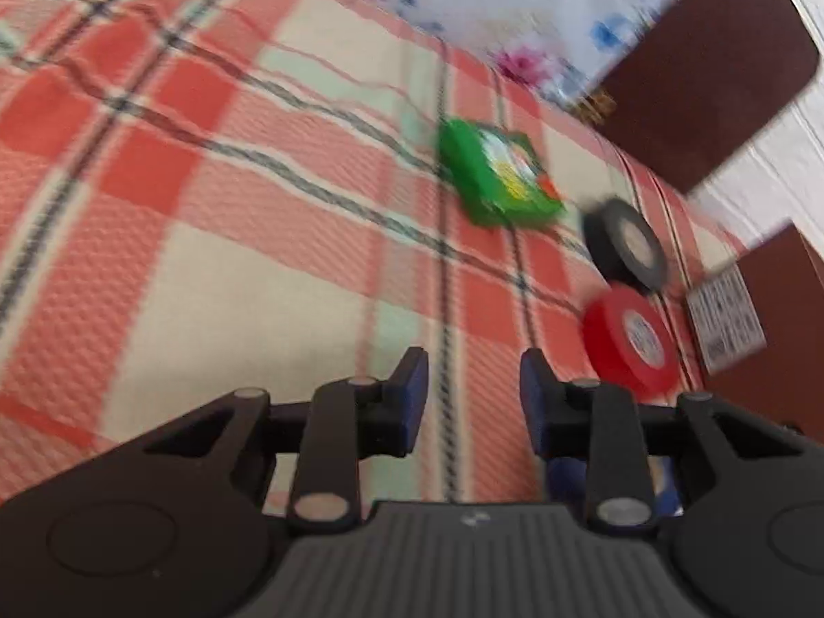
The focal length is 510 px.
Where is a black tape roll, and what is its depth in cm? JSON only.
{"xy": [624, 246], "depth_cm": 31.6}
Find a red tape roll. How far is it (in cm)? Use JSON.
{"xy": [631, 340], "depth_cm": 25.7}
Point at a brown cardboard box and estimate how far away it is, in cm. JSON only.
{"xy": [781, 328], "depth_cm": 28.1}
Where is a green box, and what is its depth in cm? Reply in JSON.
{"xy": [497, 174], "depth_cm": 25.4}
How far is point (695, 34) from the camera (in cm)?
39.2
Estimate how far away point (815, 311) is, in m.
0.27
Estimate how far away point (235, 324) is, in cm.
14.1
